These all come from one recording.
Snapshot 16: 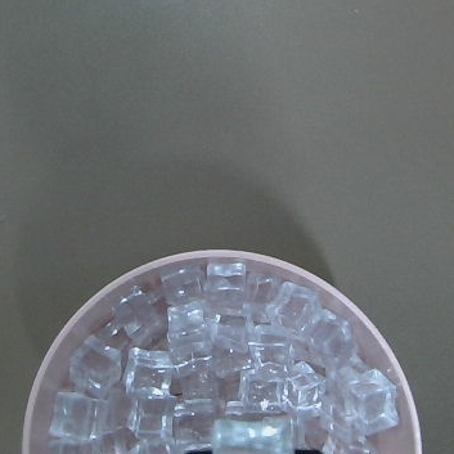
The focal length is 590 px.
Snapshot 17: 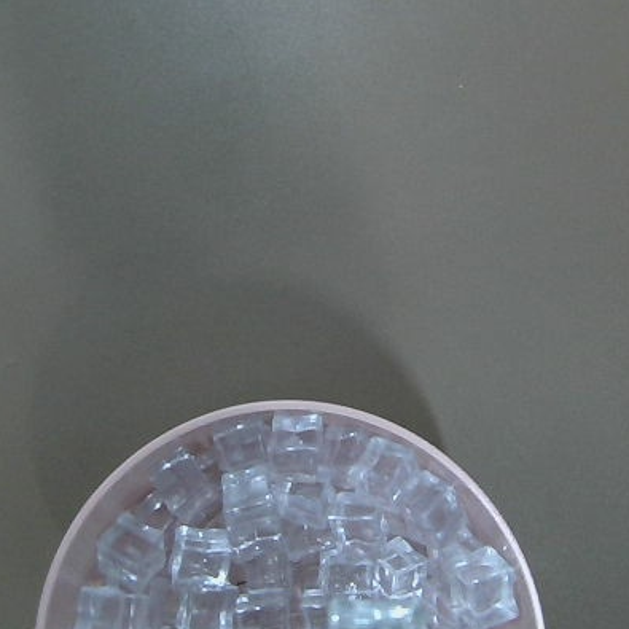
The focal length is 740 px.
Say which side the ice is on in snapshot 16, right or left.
left
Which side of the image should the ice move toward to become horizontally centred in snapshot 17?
right
